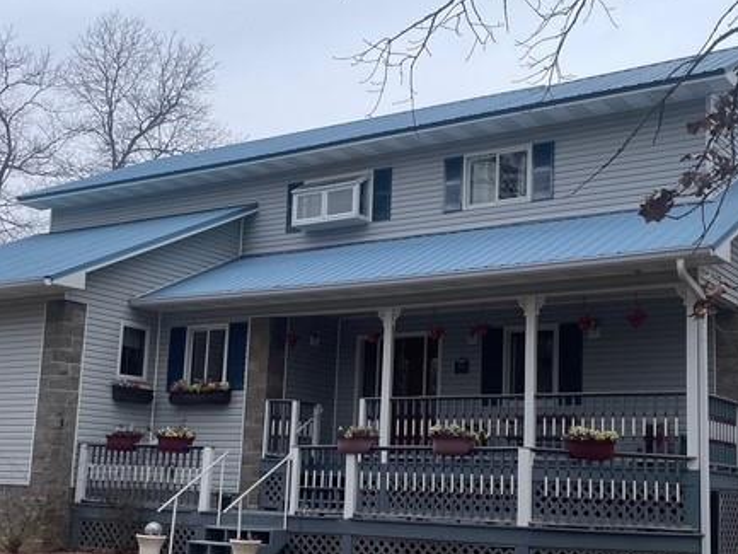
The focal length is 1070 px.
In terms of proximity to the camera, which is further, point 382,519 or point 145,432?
point 145,432

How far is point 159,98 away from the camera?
134 feet

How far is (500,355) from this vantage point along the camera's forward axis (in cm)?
1616

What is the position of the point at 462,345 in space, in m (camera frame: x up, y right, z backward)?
(-1.07, 1.47, -16.62)

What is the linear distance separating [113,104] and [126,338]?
2525 cm

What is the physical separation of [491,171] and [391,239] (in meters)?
2.00

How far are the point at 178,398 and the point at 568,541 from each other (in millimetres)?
7583

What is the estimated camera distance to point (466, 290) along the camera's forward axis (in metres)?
14.2

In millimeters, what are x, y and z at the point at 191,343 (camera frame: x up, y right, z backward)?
(-1096, -2911, -17613)

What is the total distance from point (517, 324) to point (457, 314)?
3.55 feet

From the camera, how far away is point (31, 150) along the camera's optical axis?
37743 millimetres

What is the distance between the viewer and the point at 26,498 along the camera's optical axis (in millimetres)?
15798

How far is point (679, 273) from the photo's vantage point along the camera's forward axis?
38.8ft

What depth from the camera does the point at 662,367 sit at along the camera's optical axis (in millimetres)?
14637

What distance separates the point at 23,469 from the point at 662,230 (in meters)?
9.85

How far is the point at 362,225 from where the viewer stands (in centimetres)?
1820

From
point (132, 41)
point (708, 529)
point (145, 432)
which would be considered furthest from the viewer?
point (132, 41)

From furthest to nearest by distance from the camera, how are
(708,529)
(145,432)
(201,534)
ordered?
1. (145,432)
2. (201,534)
3. (708,529)

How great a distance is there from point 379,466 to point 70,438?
17.2 feet

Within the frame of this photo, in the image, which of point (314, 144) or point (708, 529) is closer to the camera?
point (708, 529)

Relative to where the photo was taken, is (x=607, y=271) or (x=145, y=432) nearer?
(x=607, y=271)

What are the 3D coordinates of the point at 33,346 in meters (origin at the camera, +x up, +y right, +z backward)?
(-1.07, -5.10, -16.36)

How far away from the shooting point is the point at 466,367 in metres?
16.5
